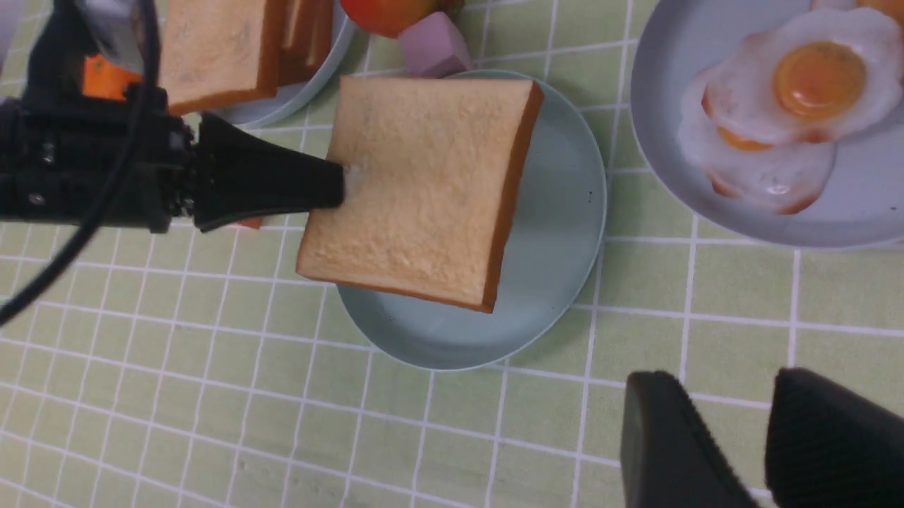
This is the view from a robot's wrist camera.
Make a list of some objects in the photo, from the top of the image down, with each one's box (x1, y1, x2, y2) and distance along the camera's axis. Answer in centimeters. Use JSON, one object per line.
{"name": "gray plate", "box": [631, 0, 904, 249], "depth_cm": 30.0}
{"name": "gray plate", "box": [215, 0, 357, 128], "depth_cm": 49.0}
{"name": "fried egg", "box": [703, 8, 904, 145], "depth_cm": 30.1}
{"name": "pink block", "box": [399, 12, 473, 78], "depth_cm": 39.9}
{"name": "fried egg", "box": [677, 67, 835, 214], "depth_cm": 31.3}
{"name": "gray plate", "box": [339, 83, 607, 370], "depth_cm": 36.9}

